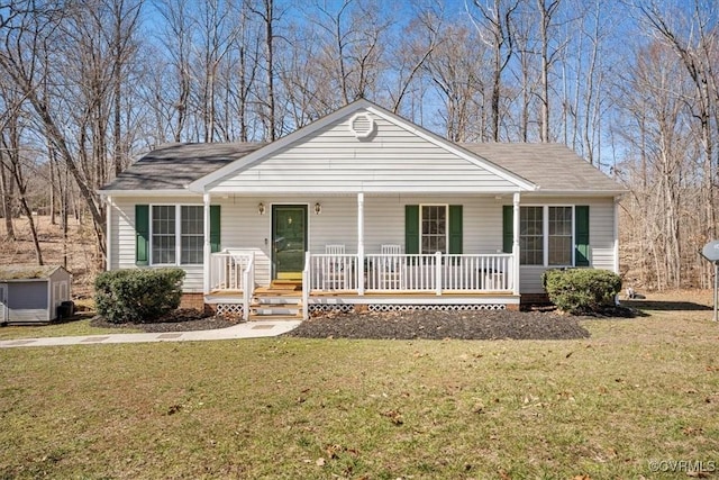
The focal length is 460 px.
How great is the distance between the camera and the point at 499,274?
10.7 meters

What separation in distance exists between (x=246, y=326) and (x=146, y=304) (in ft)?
7.81

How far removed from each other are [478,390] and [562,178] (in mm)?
8647

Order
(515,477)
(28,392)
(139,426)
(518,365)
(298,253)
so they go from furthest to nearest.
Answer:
(298,253) → (518,365) → (28,392) → (139,426) → (515,477)

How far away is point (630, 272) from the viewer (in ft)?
66.1

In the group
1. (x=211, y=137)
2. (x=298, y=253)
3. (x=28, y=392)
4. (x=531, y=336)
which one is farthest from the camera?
(x=211, y=137)

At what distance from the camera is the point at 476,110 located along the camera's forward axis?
2481cm

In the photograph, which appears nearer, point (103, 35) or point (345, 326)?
point (345, 326)

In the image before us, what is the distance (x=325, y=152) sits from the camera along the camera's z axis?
35.3ft

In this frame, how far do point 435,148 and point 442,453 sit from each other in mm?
8110

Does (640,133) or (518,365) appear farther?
(640,133)

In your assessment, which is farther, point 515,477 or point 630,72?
point 630,72

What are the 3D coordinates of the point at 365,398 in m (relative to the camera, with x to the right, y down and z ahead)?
(0.07, 1.73, 5.02)

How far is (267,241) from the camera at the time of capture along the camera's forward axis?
12.1 m

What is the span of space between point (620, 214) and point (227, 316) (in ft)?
77.7

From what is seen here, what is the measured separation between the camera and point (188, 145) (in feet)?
48.5

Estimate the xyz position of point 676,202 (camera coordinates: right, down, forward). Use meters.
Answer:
(12.64, -1.48, 18.30)

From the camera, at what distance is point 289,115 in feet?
82.2

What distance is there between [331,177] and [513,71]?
59.9ft

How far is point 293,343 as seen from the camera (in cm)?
789

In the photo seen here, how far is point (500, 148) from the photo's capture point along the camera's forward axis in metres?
14.5

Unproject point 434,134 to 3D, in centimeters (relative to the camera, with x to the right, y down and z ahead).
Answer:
(174, -246, 1071)

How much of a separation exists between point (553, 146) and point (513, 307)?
21.2 feet
